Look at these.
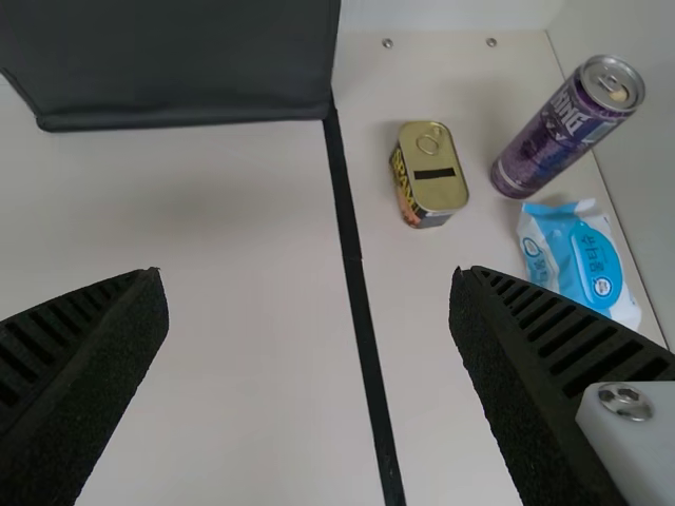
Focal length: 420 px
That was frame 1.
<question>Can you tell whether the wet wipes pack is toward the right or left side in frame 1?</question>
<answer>right</answer>
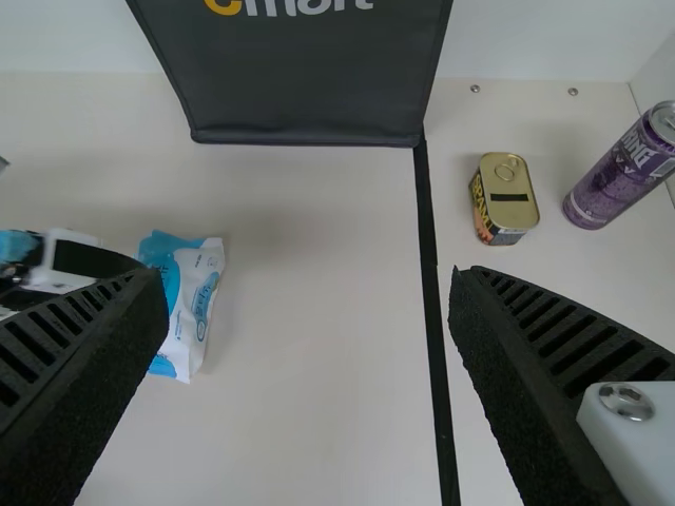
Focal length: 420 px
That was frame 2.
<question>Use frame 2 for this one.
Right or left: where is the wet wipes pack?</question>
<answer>left</answer>
